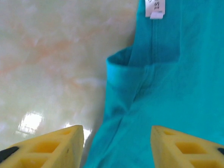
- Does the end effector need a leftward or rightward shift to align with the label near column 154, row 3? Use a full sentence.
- In the photo, the label near column 154, row 3 is found to the right of the gripper.
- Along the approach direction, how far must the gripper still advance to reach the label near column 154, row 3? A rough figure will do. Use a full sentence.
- The gripper's remaining advance to be level with the label near column 154, row 3 is 7 centimetres.
